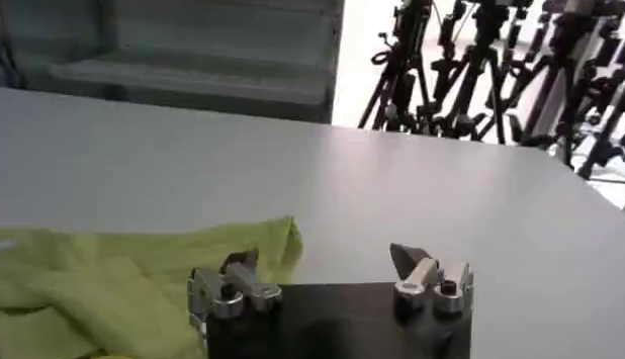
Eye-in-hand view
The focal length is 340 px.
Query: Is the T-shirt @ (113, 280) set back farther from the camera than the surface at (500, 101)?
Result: No.
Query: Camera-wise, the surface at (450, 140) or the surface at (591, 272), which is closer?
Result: The surface at (591, 272).
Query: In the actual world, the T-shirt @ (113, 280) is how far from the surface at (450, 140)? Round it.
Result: 0.59 metres.
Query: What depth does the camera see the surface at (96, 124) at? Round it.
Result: 0.57 metres.
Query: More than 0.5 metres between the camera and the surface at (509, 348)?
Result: No.
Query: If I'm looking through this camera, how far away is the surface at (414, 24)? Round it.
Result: 1.07 metres.
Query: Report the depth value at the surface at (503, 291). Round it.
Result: 0.31 metres.
